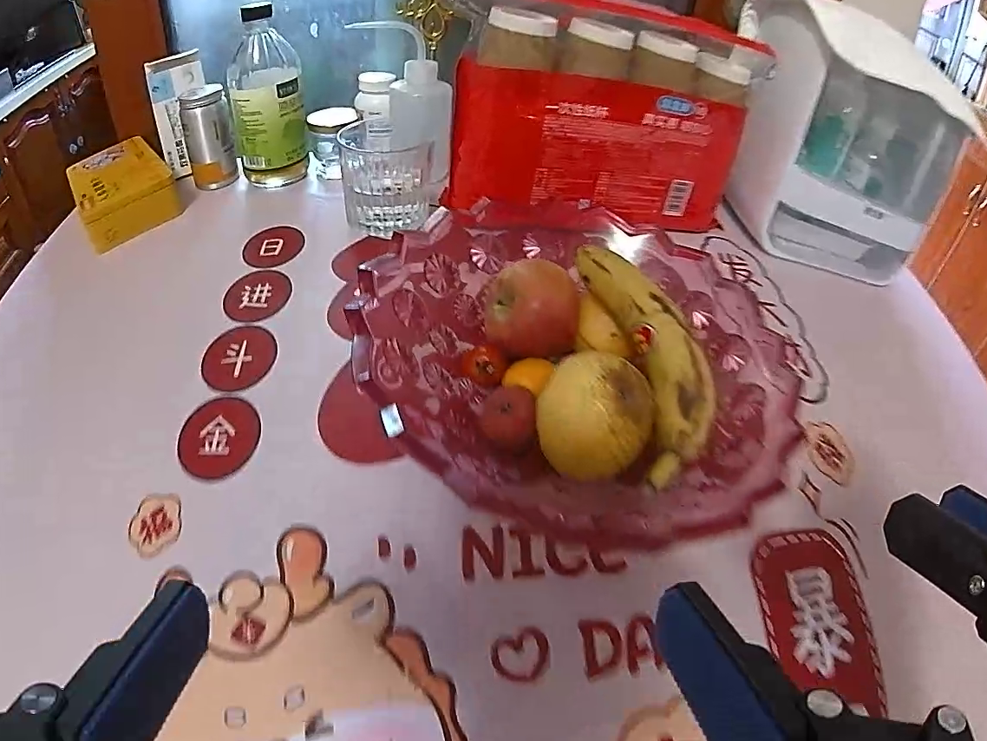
Suppose someone insists the bottle at [263, 80] is not closer to the camera than the yellow pear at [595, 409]. Are they wrong or right?
=> right
Imagine wiping the image blank with a sideways stroke beginning at the left border. Does the yellow box at [123, 186] vanish ahead of the centre point?
=> yes
With pixel x growing to the right, is the x of the bottle at [263, 80] minus the x of the yellow pear negative or positive?
=> negative
Suppose a pointer is wrongly resting on the red apple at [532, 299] instead of the bottle at [263, 80]. To fix it, should it slide left or right in the picture?
=> left
Would you need to add to the yellow box at [123, 186]'s x-coordinate to reach the centre's x?
=> yes
If the only one of the bottle at [263, 80] and the yellow pear left unmoved is the one nearest the lens, is the yellow pear left unmoved?
=> yes
